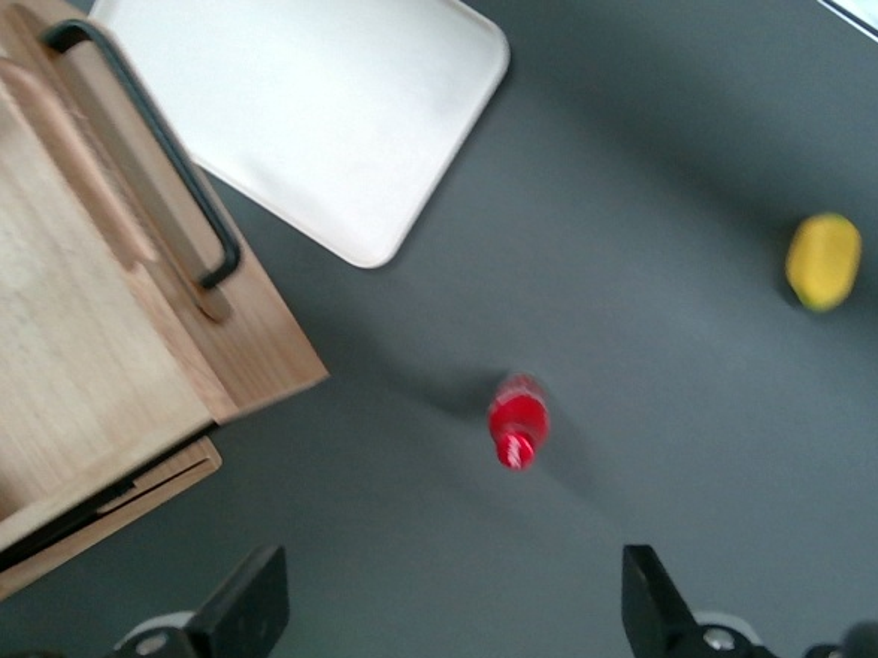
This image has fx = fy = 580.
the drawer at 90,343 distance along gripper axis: 25.1 cm
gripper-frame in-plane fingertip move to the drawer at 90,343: Left 26.9 cm, up 3.2 cm
